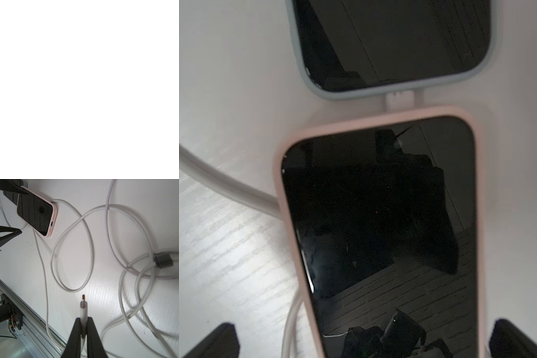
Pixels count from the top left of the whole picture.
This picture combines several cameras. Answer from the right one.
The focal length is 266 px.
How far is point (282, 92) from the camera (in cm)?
10.7
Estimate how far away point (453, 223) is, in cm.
11.2
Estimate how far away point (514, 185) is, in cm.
12.7
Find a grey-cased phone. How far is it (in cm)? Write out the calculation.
Position in the image: (392, 13)
Edge pixels: (287, 16), (492, 16)
Apparent size = 492 - 287 = 205 px
Actual size ≈ 7.5 cm
Distance from the camera = focal length × actual size / apparent size = 266 × 7.5 / 205 = 9.7 cm
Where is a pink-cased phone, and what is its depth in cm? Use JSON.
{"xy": [379, 230], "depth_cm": 11.2}
